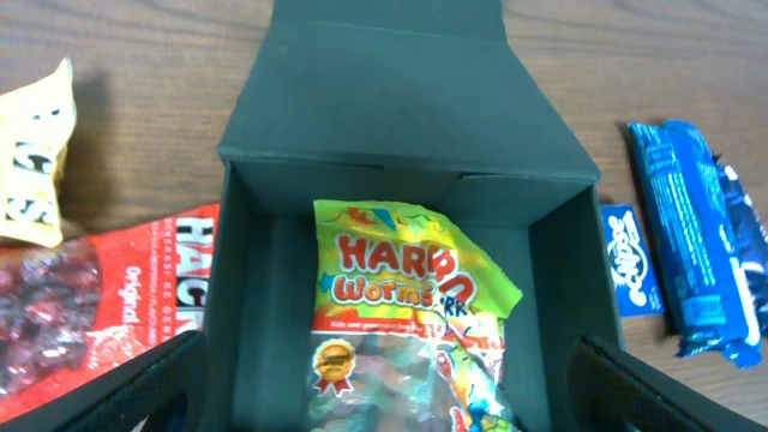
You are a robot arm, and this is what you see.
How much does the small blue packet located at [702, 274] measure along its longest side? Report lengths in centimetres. I'd say 17.3 centimetres.
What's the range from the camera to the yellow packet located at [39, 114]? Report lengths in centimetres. Close to 22.9 centimetres.
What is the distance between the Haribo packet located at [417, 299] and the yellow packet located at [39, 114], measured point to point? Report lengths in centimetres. approx 24.9 centimetres
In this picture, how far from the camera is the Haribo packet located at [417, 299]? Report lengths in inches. About 8.9 inches.
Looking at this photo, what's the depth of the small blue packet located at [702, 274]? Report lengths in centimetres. Close to 25.3 centimetres.
